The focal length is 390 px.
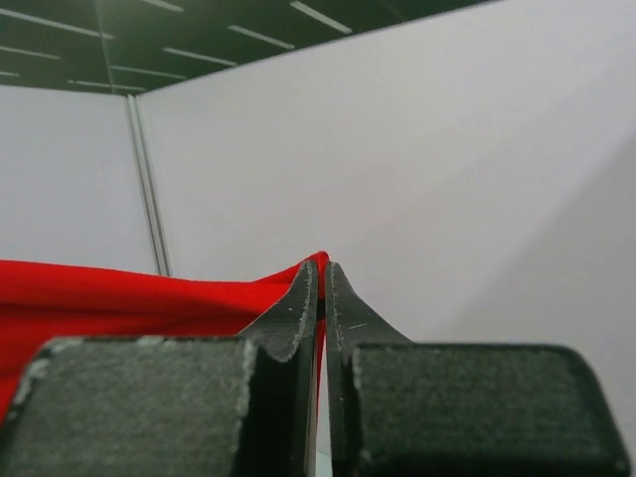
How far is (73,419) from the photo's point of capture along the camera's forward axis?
3.7cm

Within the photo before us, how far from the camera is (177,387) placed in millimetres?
38

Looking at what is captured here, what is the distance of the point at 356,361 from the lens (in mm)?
38

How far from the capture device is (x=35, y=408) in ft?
0.121

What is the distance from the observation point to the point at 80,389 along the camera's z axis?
38 millimetres
